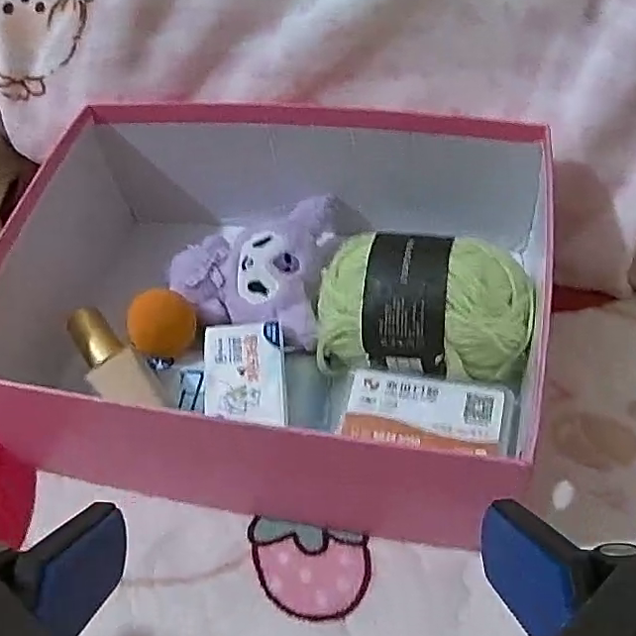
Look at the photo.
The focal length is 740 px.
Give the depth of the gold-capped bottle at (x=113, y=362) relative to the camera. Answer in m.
Roughly 0.402 metres from the viewpoint.
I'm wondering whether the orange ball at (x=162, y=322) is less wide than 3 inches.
yes
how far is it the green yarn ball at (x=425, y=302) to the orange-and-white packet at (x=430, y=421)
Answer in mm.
Roughly 61 millimetres.
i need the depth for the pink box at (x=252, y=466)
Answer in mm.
It's about 335 millimetres away.
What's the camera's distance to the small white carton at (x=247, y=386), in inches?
Looks like 15.5 inches.
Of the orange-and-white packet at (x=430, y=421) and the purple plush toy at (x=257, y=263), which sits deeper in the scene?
The purple plush toy is more distant.
